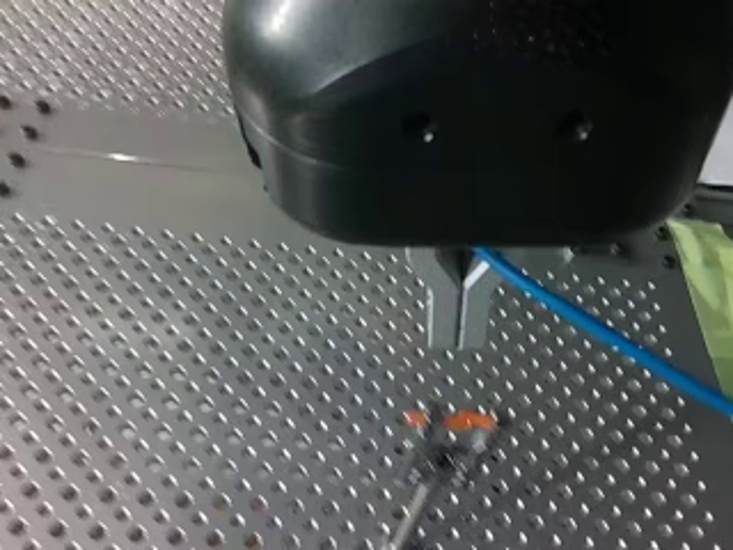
**Question:** Estimate depth: the orange-tabbed fork clip located at (452,425). Answer in mm. Just the number.
**Answer:** 431

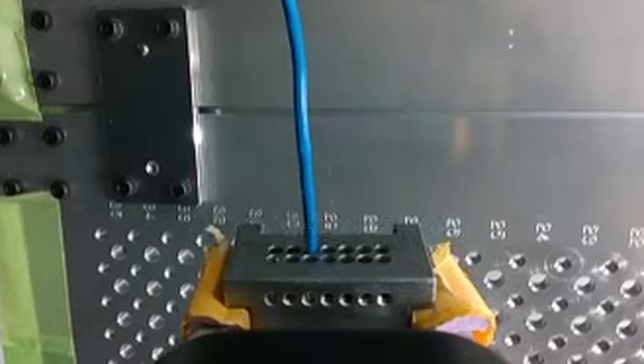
**Question:** Estimate depth: the spot at pixel (431,233). Answer in mm. Just the number.
**Answer:** 286

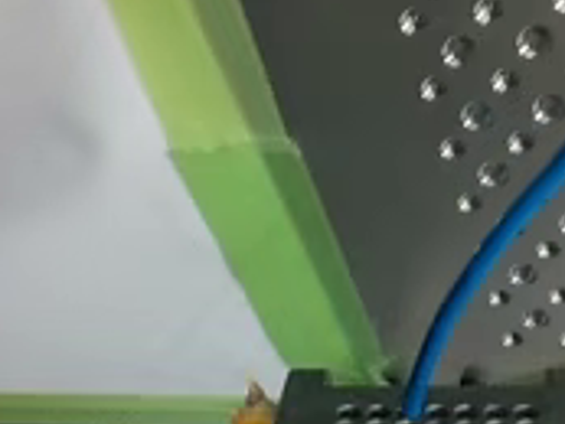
**Question:** Estimate depth: the spot at pixel (66,30). Answer in mm. Just the number.
**Answer:** 303

